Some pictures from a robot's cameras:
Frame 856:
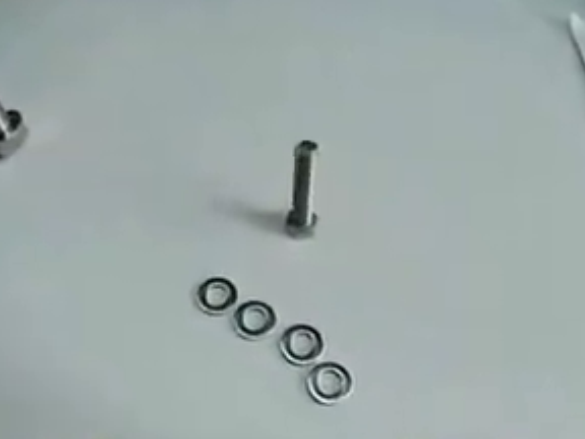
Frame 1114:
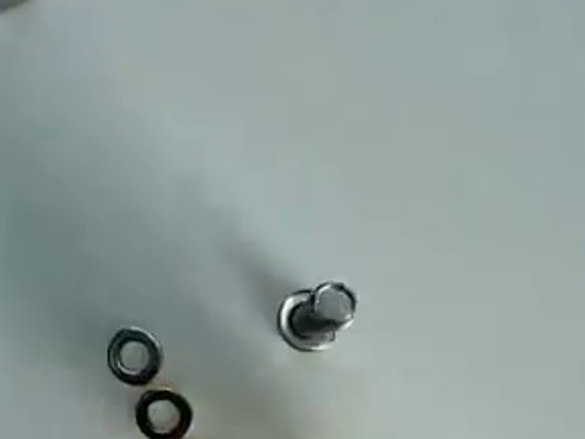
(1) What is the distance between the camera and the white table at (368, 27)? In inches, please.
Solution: 7 inches
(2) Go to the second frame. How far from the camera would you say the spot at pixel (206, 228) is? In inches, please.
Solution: 6 inches
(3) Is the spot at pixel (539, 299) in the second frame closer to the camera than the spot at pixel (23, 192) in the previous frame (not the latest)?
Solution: yes
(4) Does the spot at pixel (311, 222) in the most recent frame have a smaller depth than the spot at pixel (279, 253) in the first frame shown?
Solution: yes
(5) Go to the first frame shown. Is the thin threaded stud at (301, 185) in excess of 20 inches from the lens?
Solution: no
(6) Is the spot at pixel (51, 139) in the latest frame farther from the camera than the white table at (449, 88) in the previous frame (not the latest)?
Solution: no
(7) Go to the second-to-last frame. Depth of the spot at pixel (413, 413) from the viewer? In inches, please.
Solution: 7 inches
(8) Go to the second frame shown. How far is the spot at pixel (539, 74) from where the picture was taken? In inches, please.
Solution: 7 inches
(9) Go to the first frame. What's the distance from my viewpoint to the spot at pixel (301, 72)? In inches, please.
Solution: 12 inches
